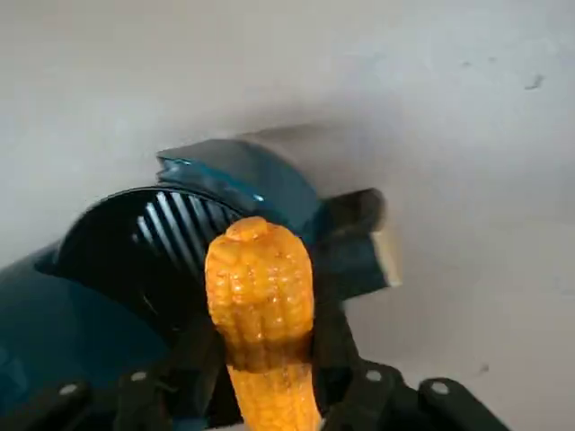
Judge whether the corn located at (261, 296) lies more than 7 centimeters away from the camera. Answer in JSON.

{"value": true}

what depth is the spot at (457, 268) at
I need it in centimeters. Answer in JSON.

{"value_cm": 31}

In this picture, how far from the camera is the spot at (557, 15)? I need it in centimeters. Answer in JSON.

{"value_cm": 24}

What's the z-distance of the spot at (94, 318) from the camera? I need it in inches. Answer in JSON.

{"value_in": 8}

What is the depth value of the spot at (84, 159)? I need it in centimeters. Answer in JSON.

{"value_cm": 34}

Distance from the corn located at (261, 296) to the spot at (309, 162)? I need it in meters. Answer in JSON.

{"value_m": 0.20}

